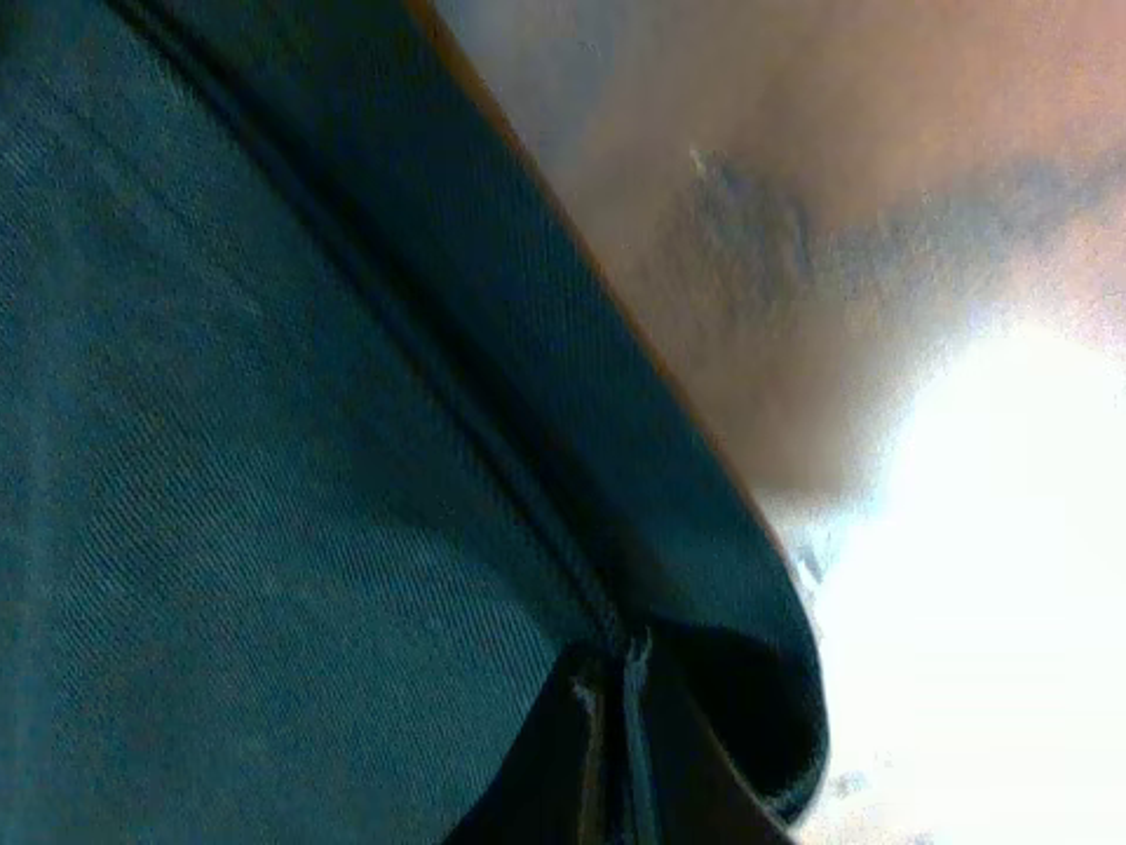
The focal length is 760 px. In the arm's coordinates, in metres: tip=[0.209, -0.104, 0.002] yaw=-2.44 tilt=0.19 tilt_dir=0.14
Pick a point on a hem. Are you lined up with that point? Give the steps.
Hem: pixel (627, 423)
Where the gripper would land: (625, 627)
Error right in the image ≈ 0.000 m
Error up in the image ≈ 0.030 m
Image right, in the arm's axes = (cos(yaw), sin(yaw)) = (cos(-2.44), sin(-2.44)) = (-0.764, -0.645)
Image up, in the arm's axes = (-sin(yaw), cos(yaw)) = (0.645, -0.764)
Move = error right × image right + error up × image up = 0.000 × (-0.764, -0.645) + 0.030 × (0.645, -0.764) = (0.019, -0.023) m
Goal = tip + move = (0.209, -0.104) + (0.019, -0.023) = (0.228, -0.127) m
Length of the move = √(0.019² + (-0.023)²) = 0.030 m
Lined up (within 0.02 m)? 0.030 ≥ 0.02, so no
